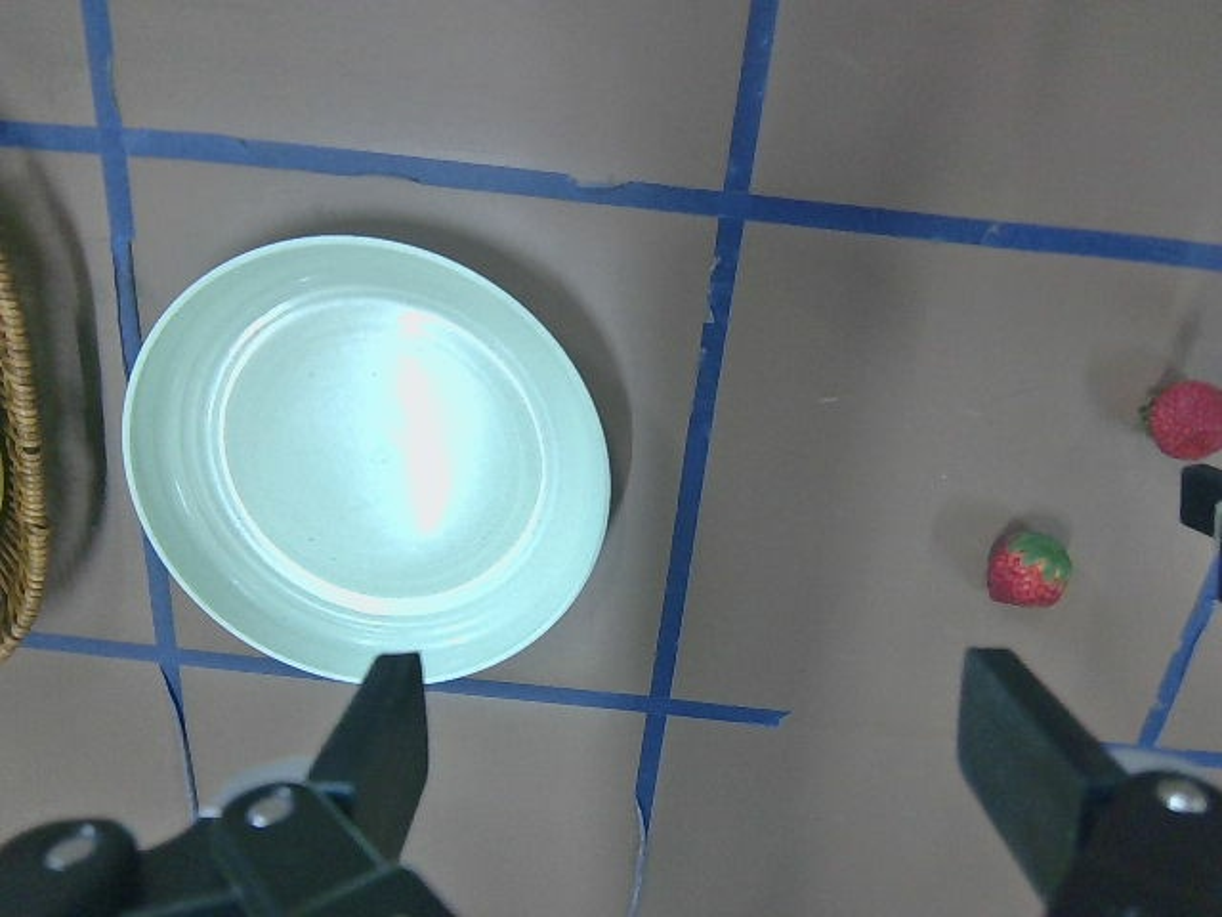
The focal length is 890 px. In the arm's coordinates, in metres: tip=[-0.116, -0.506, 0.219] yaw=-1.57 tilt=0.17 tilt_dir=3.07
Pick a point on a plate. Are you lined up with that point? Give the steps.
Plate: pixel (367, 447)
Spot straight below the gripper: (671, 355)
Gap right in the image ≈ -0.128 m
Gap up in the image ≈ -0.038 m
Image right, in the arm's axes = (cos(yaw), sin(yaw)) = (cos(-1.57), sin(-1.57)) = (0.001, -1.000)
Image up, in the arm's axes = (-sin(yaw), cos(yaw)) = (1.000, 0.001)
Move = gap right * image right + gap up * image up = -0.128 * (0.001, -1.000) + (-0.038) * (1.000, 0.001) = (-0.038, 0.128) m
Target = tip + move = (-0.116, -0.506) + (-0.038, 0.128) = (-0.154, -0.378) m
Distance to move = sqrt((-0.038)^2 + 0.128^2) = 0.134 m
Lined up (within 0.02 m)? 0.134 >= 0.02, so no
